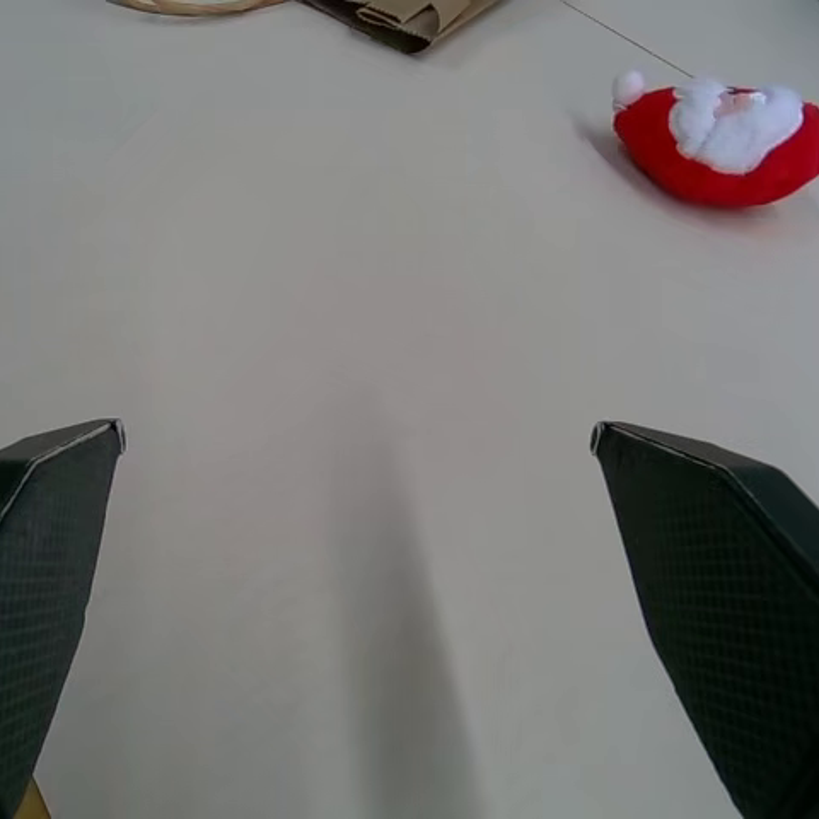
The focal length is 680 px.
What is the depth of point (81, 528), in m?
0.083
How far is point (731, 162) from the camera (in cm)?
24.0
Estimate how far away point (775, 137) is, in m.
0.234
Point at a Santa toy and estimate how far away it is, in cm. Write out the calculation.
Position in the image: (724, 145)
Edges: (716, 207), (728, 88)
Apparent size = sqrt((728 - 716)^2 + (207 - 88)^2) = 120 px
Actual size: about 4.1 cm
Depth = focal length * actual size / apparent size = 680 * 4.1 / 120 = 23.2 cm
